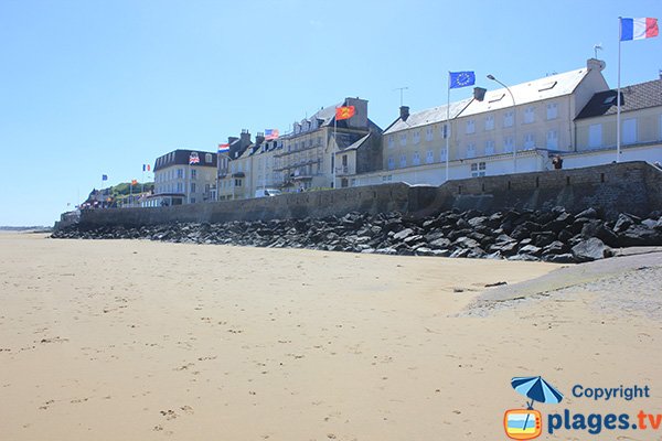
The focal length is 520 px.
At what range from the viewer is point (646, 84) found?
34562mm

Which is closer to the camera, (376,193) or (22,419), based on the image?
(22,419)

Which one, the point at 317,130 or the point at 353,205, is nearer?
the point at 353,205

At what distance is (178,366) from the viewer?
214 inches

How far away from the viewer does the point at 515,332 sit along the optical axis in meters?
6.49

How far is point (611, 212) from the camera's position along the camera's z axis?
18578 millimetres

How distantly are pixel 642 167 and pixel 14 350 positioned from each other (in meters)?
19.2

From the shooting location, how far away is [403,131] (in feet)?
164

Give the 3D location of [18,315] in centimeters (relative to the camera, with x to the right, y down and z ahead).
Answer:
(-491, 150, 813)

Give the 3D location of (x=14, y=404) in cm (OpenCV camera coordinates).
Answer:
(-265, 154, 435)

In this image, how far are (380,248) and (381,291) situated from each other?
1162 cm

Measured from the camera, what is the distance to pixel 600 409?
4047 millimetres

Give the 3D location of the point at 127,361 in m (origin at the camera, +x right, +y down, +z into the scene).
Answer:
(-2.21, 1.53, 5.63)

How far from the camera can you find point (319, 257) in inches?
777

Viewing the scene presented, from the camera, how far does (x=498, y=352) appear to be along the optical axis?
568cm

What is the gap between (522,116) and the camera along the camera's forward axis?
39438 millimetres

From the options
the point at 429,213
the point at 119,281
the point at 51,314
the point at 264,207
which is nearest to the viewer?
the point at 51,314

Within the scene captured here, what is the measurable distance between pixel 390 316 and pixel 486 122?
37.5m

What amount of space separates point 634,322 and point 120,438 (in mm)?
5990

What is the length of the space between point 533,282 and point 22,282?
11571 millimetres

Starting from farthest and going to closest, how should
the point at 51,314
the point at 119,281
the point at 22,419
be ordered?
the point at 119,281, the point at 51,314, the point at 22,419

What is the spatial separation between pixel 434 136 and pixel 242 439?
45.0 meters

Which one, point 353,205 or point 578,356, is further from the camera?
point 353,205
